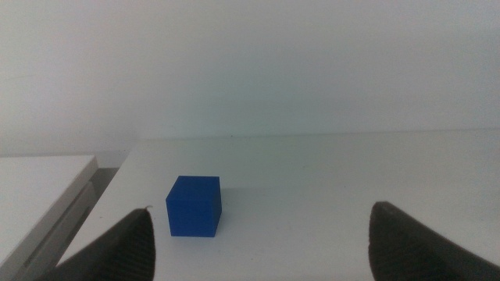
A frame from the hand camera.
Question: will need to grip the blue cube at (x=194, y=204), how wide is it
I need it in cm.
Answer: Around 6.6 centimeters across.

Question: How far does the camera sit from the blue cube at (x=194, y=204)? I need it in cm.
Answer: About 38.4 centimeters.

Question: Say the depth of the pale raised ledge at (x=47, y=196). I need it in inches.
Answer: The camera is 19.3 inches from the pale raised ledge at (x=47, y=196).

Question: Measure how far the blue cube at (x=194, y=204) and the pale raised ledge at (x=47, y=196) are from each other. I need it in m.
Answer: roughly 0.245 meters

